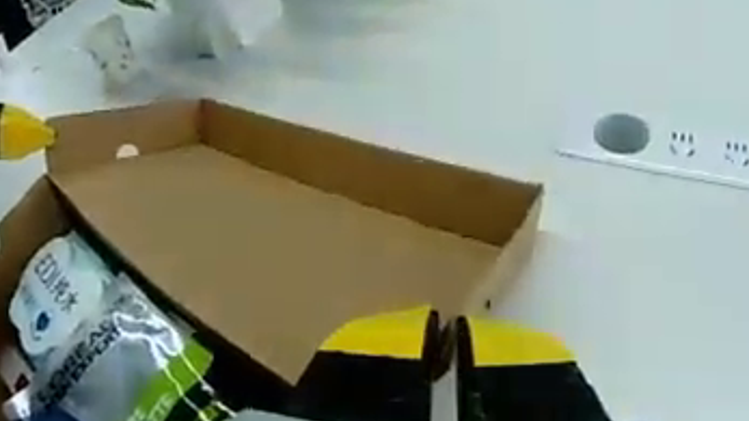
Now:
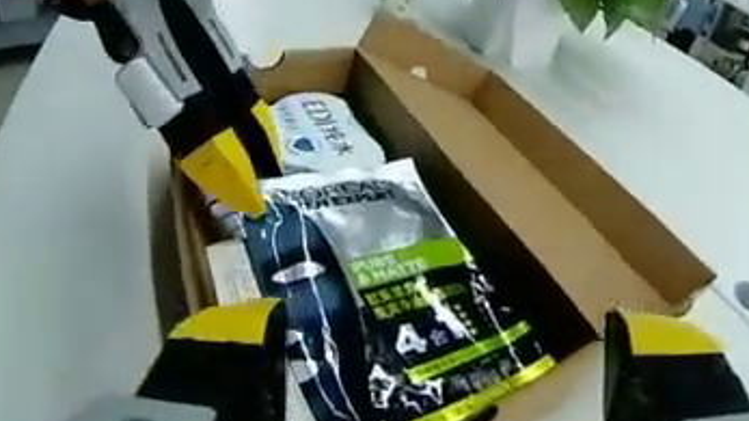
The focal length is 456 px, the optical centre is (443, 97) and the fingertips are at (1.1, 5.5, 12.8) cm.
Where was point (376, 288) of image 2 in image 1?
out of view
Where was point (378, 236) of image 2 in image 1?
[122, 390]
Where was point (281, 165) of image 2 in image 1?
[33, 360]
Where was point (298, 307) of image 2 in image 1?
out of view
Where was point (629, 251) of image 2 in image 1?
[426, 212]
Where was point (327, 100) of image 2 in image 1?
[53, 248]
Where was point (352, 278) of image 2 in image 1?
out of view
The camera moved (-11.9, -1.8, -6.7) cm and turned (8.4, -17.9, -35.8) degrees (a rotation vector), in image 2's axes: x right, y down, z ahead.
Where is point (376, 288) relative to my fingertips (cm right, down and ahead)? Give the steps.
Match in image 1: out of view, so can't triangulate
Depth by eye: about 20.2 cm
Right of the camera: about -3.2 cm
Down from the camera: about 9.1 cm
From the fingertips = (right, down, depth) - fingertips = (-3.2, 9.1, 20.2) - (1.1, 5.5, 12.8) = (-4.3, 3.6, 7.4) cm
Between the fingers? no
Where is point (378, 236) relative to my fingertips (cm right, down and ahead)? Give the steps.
Match in image 1: (122, 390)
Lens distortion: too large to triangulate
Depth by eye: about 22.9 cm
Right of the camera: about -3.4 cm
Down from the camera: about 7.3 cm
From the fingertips = (right, down, depth) - fingertips = (-3.4, 7.3, 22.9) - (1.1, 5.5, 12.8) = (-4.5, 1.8, 10.1) cm
Between the fingers? no
